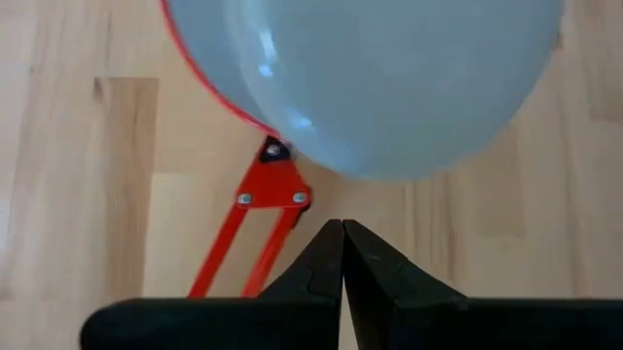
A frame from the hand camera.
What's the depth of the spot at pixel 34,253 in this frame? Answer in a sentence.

The spot at pixel 34,253 appears at a camera distance of 0.214m.

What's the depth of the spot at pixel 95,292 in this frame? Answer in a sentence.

The spot at pixel 95,292 appears at a camera distance of 0.213m.

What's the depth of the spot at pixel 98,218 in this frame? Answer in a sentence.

The spot at pixel 98,218 appears at a camera distance of 0.220m.

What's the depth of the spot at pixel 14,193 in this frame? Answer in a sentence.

The spot at pixel 14,193 appears at a camera distance of 0.218m.

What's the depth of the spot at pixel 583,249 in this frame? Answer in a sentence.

The spot at pixel 583,249 appears at a camera distance of 0.240m.

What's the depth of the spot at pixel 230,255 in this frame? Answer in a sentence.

The spot at pixel 230,255 appears at a camera distance of 0.223m.

